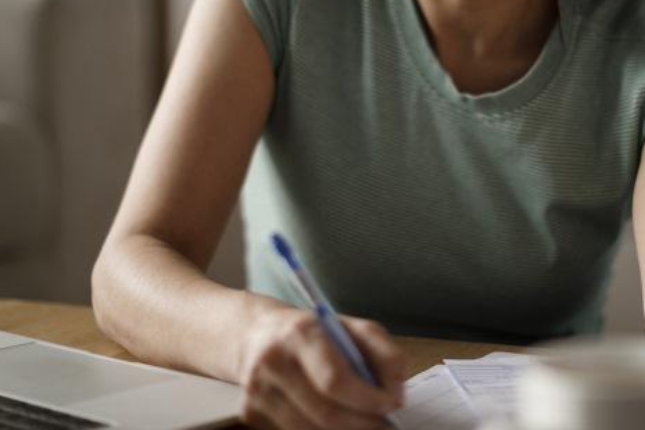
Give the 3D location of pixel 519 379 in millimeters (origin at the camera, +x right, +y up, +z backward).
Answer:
(119, -100, -855)

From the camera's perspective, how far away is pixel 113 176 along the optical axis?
2791 mm

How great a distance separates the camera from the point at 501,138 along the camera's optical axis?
4.08 feet

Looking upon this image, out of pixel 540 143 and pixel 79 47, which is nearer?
pixel 540 143

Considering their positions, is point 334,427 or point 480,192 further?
point 480,192

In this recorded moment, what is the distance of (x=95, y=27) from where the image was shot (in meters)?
2.69

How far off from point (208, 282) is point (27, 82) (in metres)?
1.74

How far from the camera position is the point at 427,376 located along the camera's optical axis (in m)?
0.88

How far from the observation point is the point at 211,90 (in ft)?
3.88

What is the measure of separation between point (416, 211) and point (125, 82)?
163 cm

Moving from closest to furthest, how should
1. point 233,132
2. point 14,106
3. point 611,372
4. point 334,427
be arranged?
point 611,372 < point 334,427 < point 233,132 < point 14,106

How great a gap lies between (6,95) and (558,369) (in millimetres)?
2176

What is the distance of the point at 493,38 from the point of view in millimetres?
1299

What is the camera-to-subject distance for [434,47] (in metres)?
1.30

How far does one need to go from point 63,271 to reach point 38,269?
0.07m

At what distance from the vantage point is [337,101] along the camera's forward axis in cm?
127

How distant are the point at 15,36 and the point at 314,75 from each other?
4.78 ft

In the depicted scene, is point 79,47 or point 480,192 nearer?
point 480,192

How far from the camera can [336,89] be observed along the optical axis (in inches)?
50.0

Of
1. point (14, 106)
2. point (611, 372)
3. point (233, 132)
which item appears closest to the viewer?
point (611, 372)

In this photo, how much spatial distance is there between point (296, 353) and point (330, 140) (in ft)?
1.69

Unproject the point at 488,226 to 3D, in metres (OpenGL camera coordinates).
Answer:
(0.15, -0.01, -1.25)

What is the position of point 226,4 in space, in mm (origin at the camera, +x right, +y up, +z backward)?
(-83, 183, -1231)
